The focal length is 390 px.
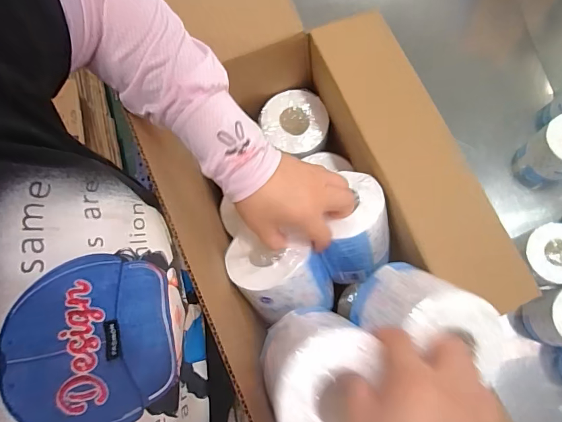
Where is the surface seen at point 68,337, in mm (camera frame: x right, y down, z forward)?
(-113, 68, 220)

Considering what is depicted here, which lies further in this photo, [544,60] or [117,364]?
[544,60]

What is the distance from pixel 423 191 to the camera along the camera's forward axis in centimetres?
53.2

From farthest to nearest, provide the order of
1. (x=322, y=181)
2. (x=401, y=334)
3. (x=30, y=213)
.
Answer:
(x=322, y=181) → (x=401, y=334) → (x=30, y=213)

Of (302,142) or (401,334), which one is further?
(302,142)

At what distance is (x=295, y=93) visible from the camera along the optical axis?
1.938ft

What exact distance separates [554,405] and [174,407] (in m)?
0.74

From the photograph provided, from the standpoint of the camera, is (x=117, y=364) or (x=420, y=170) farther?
(x=420, y=170)

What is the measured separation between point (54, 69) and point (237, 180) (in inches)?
6.26

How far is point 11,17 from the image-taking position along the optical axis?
0.22m

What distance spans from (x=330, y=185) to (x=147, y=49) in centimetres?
20.4

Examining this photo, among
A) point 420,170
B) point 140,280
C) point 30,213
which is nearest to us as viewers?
point 30,213

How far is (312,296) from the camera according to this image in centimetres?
44.5

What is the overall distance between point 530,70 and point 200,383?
40.54 inches

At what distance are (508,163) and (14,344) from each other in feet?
2.85

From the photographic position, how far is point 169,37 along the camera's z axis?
344mm

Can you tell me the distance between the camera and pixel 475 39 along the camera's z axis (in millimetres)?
958

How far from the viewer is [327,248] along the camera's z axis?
0.43 m

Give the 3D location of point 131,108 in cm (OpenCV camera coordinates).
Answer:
(-13.1, -9.1, 35.9)

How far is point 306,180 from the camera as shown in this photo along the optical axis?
39.3 cm

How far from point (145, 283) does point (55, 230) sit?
0.06 metres

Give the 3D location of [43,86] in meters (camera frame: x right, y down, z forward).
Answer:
(-0.141, -0.074, 0.248)

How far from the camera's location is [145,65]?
1.102 feet
